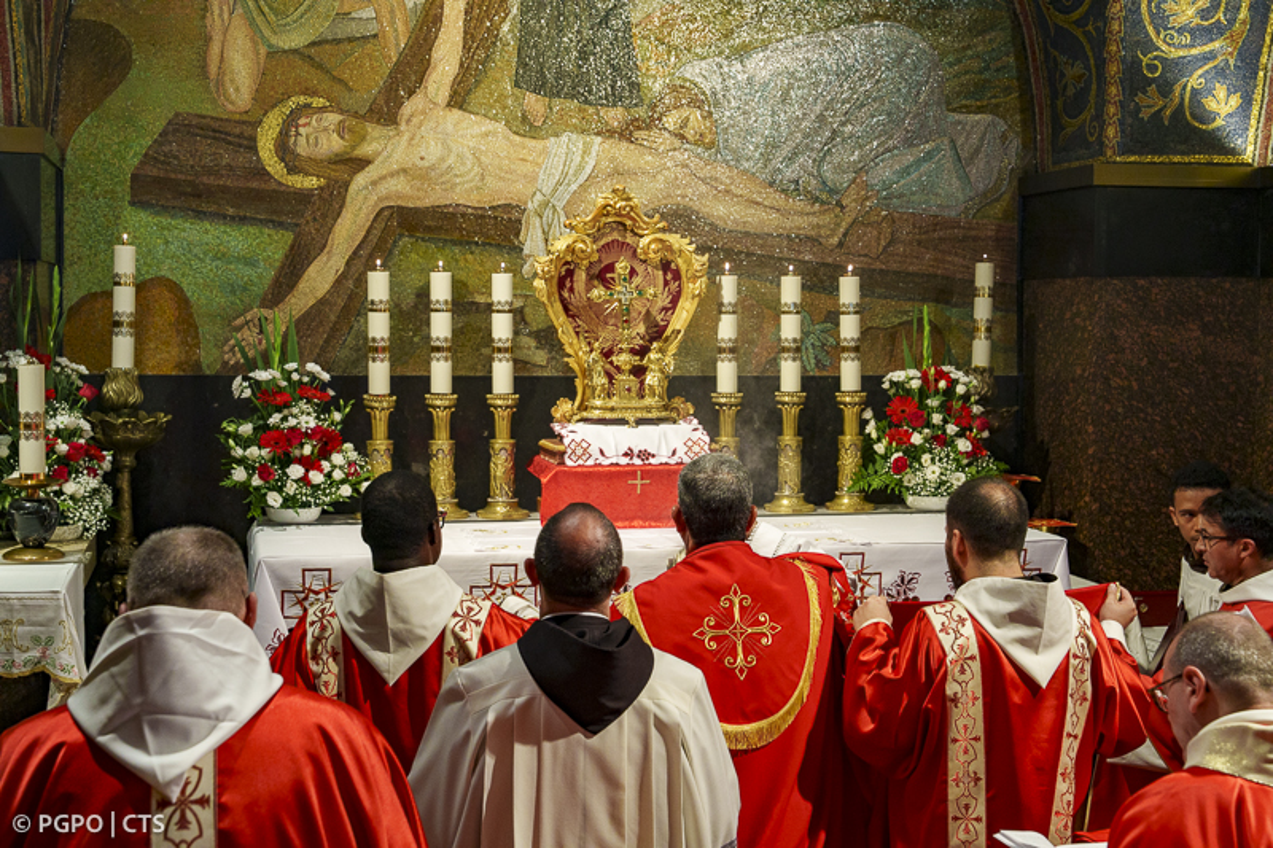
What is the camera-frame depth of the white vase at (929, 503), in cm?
715.6
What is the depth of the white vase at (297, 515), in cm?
650.8
